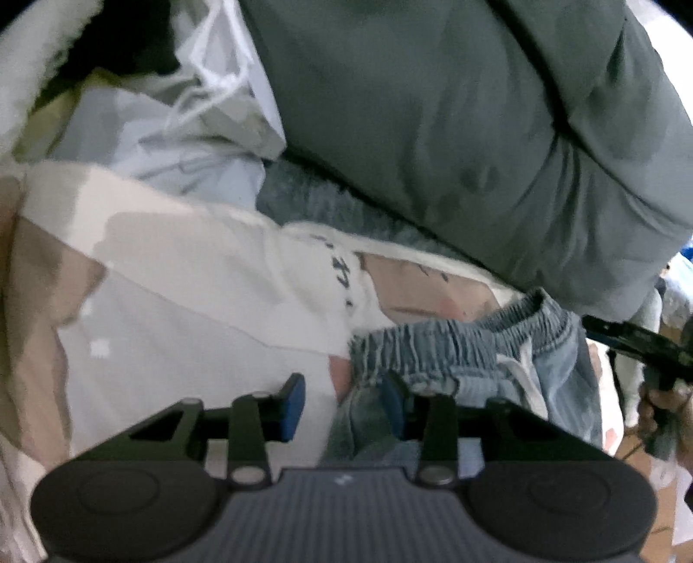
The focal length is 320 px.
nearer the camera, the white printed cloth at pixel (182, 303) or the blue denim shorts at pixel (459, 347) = white printed cloth
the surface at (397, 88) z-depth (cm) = 17.7
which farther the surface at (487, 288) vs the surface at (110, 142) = surface at (487, 288)
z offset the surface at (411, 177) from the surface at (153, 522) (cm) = 20.3
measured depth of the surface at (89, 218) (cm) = 9.7
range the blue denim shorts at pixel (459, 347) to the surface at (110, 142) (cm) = 23.0
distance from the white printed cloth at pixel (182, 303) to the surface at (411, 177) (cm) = 19.9
